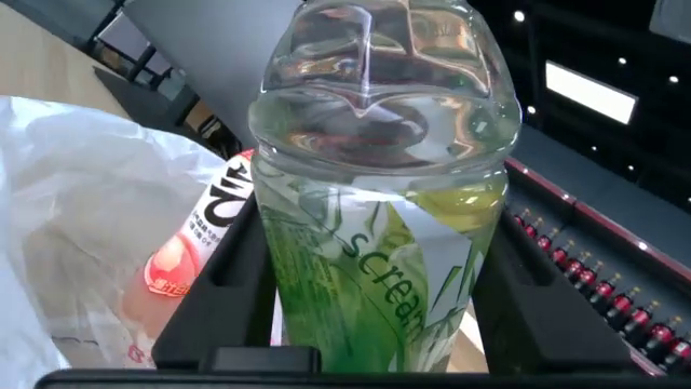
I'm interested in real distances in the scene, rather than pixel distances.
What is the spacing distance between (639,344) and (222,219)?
1.845 metres

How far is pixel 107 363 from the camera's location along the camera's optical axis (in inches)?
9.70

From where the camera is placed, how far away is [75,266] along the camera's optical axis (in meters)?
0.291

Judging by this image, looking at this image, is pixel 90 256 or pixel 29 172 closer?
pixel 29 172

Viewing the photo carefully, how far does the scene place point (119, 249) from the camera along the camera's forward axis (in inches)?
13.08

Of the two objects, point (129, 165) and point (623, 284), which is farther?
point (623, 284)

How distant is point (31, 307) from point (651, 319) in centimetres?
200.7

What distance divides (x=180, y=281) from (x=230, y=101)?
45.1cm

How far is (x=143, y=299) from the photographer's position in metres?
0.281

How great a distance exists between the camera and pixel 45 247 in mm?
284

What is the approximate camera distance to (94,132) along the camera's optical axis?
268 mm

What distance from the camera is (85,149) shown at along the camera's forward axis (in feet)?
0.894

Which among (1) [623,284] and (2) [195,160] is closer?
(2) [195,160]

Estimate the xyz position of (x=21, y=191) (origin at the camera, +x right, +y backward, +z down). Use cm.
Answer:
(-22.5, -24.5, -0.1)

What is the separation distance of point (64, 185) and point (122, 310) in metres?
0.111

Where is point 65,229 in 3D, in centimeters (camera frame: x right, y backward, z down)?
(-24.1, -30.4, 3.2)

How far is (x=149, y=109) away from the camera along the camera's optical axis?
68.4 centimetres
